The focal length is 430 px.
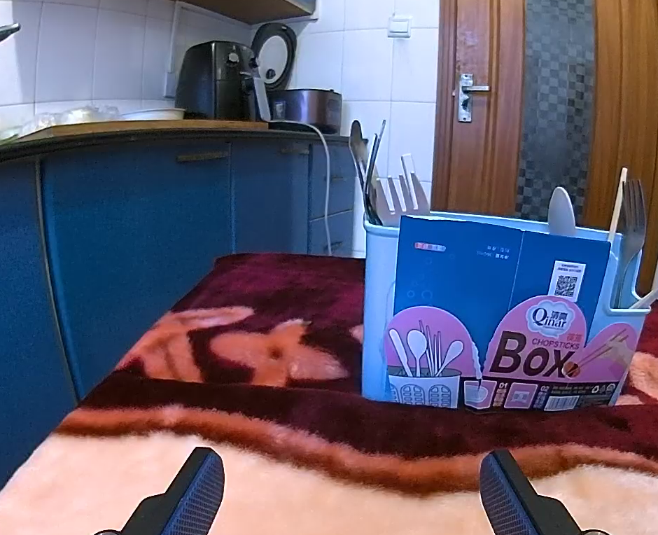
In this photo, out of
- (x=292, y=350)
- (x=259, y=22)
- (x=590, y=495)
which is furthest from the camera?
(x=259, y=22)

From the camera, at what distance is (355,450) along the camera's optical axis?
0.203 metres

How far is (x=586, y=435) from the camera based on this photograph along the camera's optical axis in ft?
0.676

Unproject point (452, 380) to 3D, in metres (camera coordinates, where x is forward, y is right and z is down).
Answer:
(0.235, 0.071, 0.064)

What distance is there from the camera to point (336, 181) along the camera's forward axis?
57.27 inches

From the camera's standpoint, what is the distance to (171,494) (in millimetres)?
85

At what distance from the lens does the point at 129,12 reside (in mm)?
1081

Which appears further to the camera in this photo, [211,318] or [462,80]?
[462,80]

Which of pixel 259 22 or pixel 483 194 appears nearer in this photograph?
pixel 483 194

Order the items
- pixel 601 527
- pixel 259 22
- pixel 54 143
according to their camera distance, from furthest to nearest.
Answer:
pixel 259 22 > pixel 54 143 > pixel 601 527

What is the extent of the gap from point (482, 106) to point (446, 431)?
1.403 m

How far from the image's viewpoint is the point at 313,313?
1.251 ft

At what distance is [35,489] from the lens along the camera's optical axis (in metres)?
0.162

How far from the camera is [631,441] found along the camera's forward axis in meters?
0.197

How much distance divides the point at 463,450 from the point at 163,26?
1.512m

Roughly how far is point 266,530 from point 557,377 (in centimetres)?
18.7

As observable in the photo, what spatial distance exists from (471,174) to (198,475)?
59.00 inches

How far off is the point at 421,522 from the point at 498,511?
8.2cm

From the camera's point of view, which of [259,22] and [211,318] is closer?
[211,318]

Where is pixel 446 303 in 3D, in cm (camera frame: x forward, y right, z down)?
(22.4, 6.2, 1.8)

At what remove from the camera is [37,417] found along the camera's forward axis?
1.746ft

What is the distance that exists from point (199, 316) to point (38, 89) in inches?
38.84

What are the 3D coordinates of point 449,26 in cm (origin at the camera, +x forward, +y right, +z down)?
(133.6, 40.6, -87.8)
